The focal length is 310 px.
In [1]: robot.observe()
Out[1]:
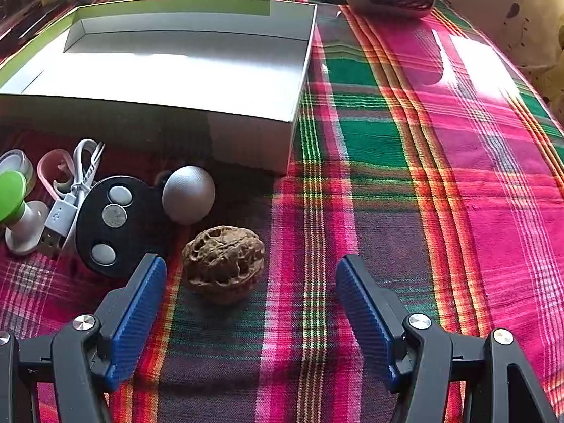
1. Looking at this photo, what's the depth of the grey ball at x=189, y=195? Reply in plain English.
Depth: 5.0 in.
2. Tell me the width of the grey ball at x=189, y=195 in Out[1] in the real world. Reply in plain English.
I'd estimate 1.0 in.
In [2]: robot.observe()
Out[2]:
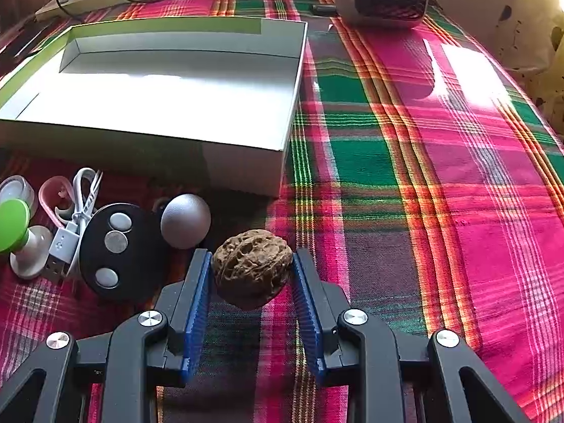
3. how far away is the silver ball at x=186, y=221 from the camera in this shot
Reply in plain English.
Close to 5.2 in.
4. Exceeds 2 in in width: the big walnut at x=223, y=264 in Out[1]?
No
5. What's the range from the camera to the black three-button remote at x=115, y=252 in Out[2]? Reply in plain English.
It's about 4.8 in away.
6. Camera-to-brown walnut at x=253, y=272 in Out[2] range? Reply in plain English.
The brown walnut at x=253, y=272 in Out[2] sits about 4.1 in away.
